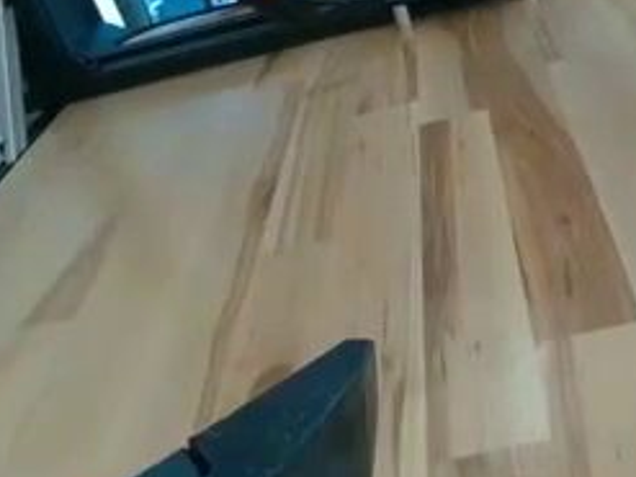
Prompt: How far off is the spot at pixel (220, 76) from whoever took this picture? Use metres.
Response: It's roughly 0.721 metres from the lens.

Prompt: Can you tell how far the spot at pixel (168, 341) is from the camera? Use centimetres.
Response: Maybe 40.7 centimetres.

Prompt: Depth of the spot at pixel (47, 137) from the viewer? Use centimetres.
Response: Around 71.4 centimetres.

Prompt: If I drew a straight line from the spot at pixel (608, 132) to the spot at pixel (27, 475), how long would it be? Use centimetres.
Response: Looks like 32.1 centimetres.

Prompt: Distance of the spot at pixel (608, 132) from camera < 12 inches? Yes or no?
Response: No.

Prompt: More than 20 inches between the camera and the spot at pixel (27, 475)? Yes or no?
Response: No.

